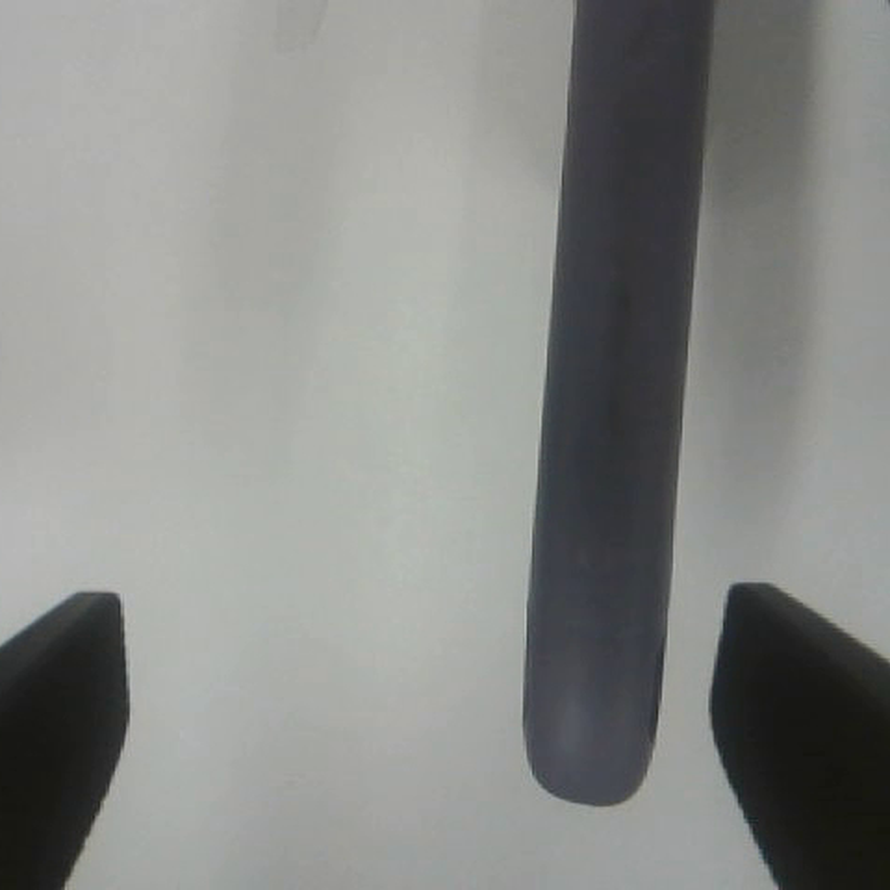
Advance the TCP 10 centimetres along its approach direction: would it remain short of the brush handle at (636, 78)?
No.
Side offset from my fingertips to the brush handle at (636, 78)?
Right by 4.1 centimetres.
